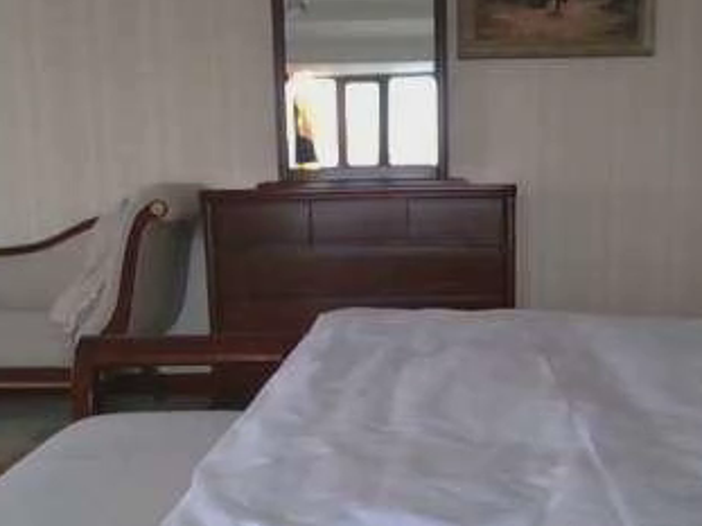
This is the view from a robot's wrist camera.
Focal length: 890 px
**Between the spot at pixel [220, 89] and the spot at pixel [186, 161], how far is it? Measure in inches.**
Around 12.7 inches

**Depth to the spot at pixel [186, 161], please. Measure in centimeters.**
Around 377.7 centimeters

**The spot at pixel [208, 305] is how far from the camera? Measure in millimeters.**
Around 3371 millimeters

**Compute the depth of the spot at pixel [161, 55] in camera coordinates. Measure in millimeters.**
Around 3754 millimeters

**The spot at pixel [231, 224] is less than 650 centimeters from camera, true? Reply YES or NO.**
YES

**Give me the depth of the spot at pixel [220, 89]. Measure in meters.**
Around 3.747 meters

